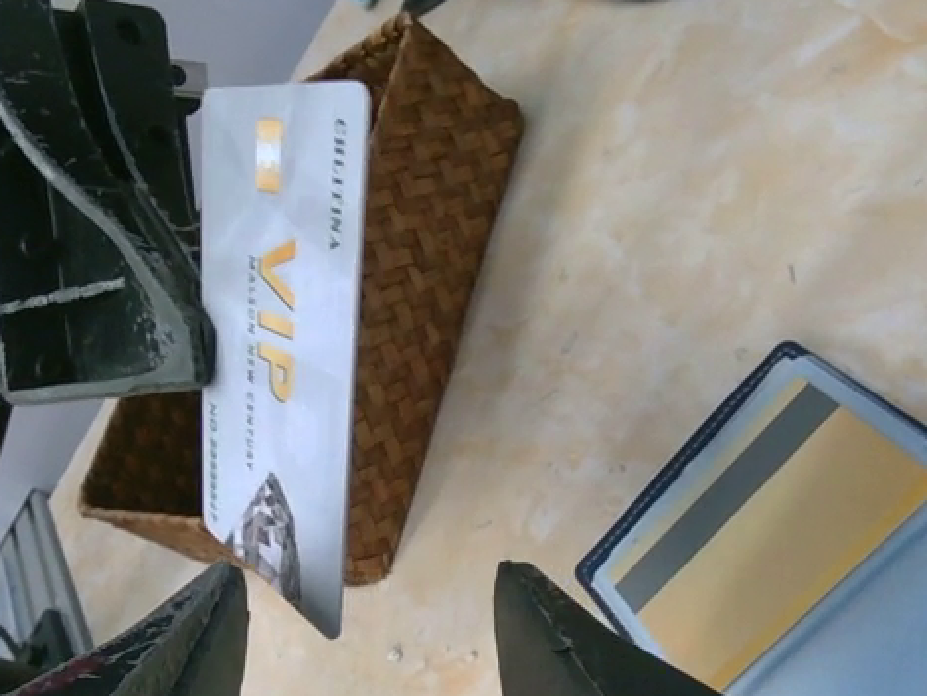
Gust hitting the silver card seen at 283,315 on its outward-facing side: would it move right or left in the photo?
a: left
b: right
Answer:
b
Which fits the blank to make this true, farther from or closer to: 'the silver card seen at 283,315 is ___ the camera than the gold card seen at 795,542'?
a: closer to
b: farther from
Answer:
a
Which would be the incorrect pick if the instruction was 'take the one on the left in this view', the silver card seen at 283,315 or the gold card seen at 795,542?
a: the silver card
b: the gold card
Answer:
b
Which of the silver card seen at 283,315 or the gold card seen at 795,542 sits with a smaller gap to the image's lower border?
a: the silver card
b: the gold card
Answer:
b
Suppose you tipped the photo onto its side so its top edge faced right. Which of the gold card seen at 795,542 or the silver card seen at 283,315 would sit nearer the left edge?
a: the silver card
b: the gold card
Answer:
b
